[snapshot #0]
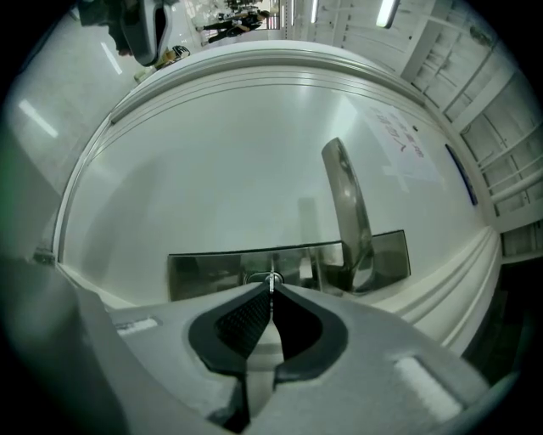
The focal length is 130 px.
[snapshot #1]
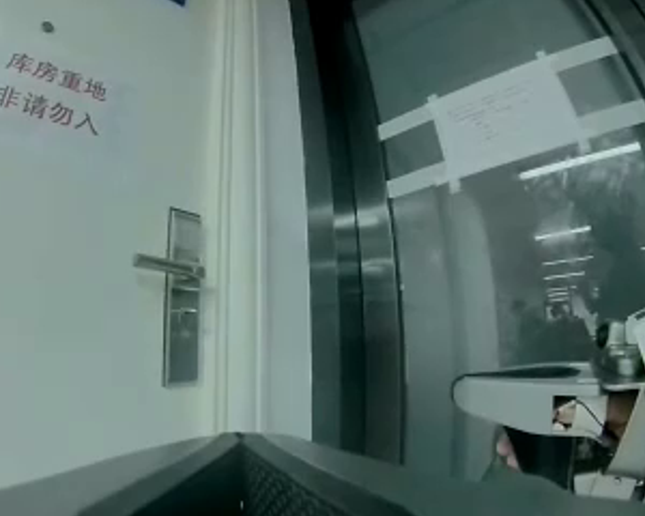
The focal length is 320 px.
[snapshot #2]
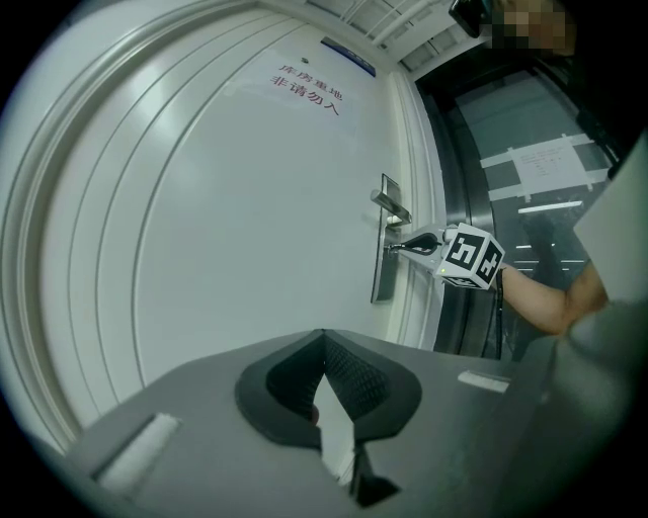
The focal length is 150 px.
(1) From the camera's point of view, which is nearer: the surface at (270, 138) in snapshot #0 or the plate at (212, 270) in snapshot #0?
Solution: The plate at (212, 270) in snapshot #0.
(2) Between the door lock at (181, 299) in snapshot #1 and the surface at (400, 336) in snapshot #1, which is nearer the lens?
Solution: The door lock at (181, 299) in snapshot #1.
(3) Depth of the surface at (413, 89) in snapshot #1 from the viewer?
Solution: 34.6 inches.
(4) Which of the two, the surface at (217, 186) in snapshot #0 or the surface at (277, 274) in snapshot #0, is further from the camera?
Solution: The surface at (217, 186) in snapshot #0.
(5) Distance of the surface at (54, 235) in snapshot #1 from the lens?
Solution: 14.8 inches.
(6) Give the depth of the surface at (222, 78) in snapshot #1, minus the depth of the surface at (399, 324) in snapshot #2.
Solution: 14.8 inches.
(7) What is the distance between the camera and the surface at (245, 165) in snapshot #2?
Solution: 8.2 inches.
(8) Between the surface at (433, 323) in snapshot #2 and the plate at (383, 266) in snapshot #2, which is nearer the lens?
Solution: The plate at (383, 266) in snapshot #2.
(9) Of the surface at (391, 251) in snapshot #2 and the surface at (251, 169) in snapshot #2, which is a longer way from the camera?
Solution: The surface at (391, 251) in snapshot #2.
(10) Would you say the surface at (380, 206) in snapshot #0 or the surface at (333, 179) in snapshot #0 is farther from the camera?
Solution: The surface at (380, 206) in snapshot #0.
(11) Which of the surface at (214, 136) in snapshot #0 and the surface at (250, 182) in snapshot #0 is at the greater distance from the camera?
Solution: The surface at (214, 136) in snapshot #0.
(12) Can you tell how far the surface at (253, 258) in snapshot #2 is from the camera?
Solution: 8.6 inches.
